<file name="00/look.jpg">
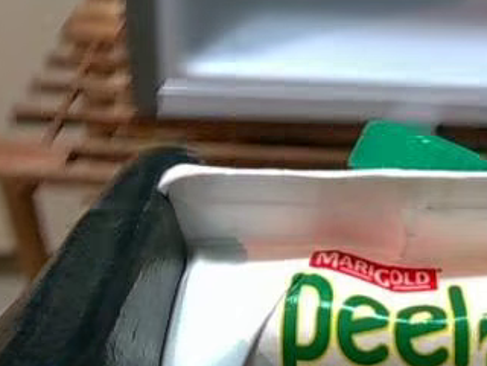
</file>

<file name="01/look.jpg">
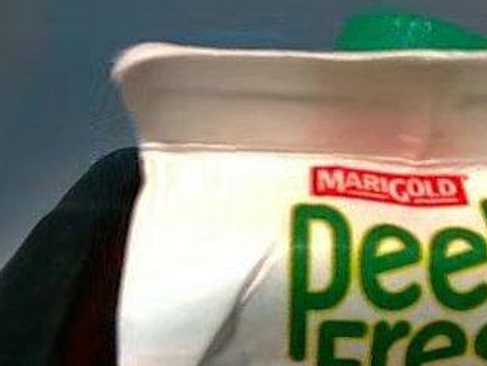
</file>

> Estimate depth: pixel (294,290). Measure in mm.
61 mm
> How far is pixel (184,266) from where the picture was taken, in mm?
65 mm
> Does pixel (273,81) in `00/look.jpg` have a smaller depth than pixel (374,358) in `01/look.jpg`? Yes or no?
No
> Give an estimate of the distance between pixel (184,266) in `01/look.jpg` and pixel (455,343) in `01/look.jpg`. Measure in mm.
29 mm
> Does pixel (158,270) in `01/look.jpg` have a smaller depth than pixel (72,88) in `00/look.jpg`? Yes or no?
Yes
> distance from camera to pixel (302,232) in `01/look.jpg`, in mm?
62 mm
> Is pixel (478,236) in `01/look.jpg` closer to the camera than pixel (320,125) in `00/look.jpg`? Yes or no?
Yes
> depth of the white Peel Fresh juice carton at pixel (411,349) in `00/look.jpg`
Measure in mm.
70 mm
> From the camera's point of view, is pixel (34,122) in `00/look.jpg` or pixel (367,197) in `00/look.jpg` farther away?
Pixel (34,122) in `00/look.jpg`
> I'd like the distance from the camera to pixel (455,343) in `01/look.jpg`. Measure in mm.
62 mm
